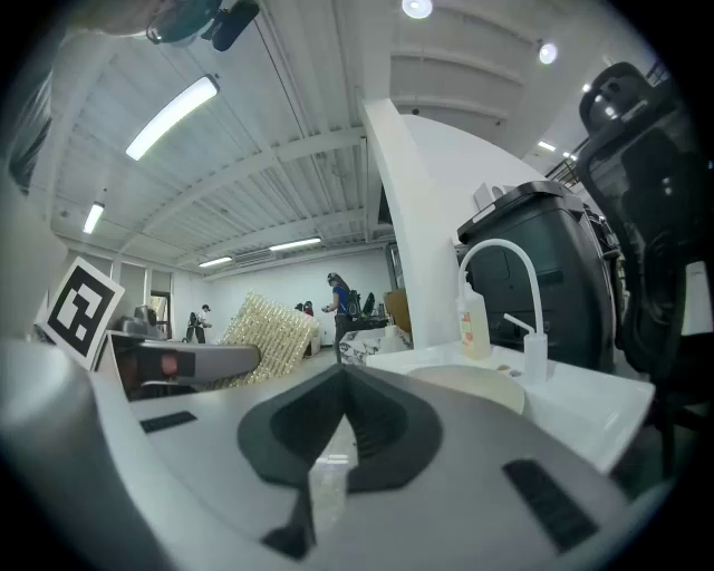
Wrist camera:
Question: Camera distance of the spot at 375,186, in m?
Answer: 2.130 meters

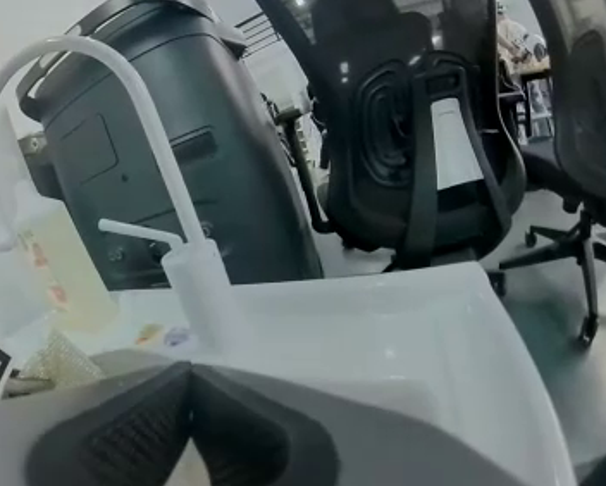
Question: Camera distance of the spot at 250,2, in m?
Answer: 3.575 meters

